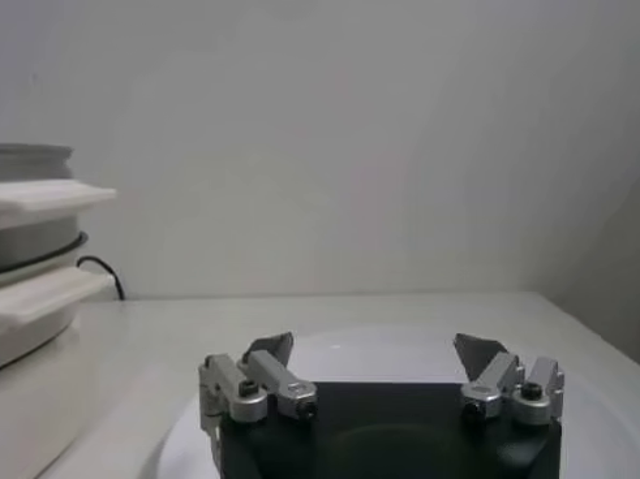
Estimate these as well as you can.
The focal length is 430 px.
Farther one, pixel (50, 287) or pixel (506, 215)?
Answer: Pixel (506, 215)
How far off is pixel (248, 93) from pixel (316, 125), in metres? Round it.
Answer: 0.10 m
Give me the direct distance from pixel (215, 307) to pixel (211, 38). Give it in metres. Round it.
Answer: 0.37 m
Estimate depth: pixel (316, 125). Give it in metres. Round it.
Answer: 0.61 m
